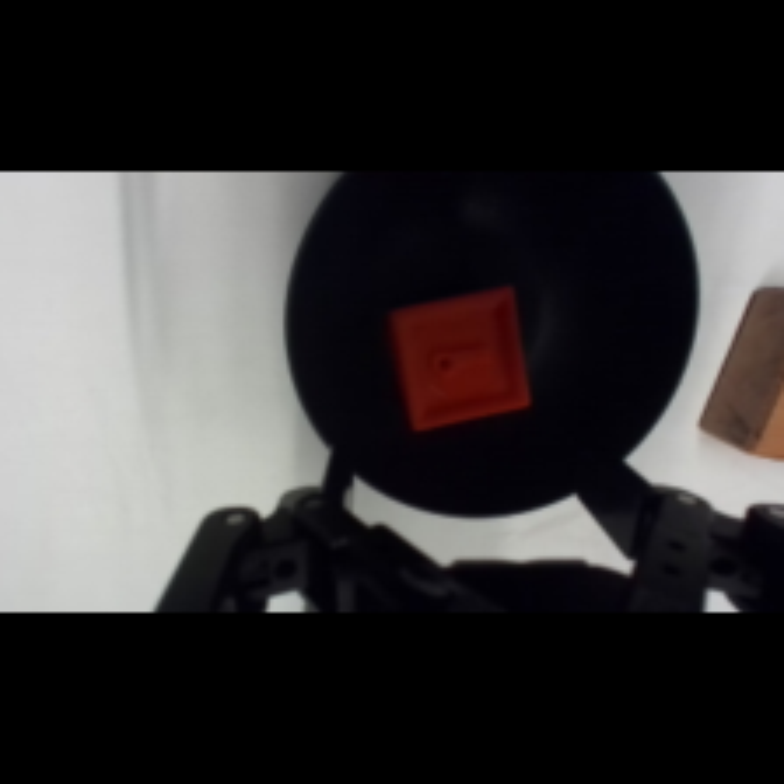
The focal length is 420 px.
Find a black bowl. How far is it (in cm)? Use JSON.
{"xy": [600, 264], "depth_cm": 21.1}
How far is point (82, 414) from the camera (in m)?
0.240
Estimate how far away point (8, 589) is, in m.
0.267
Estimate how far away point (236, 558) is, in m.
0.090
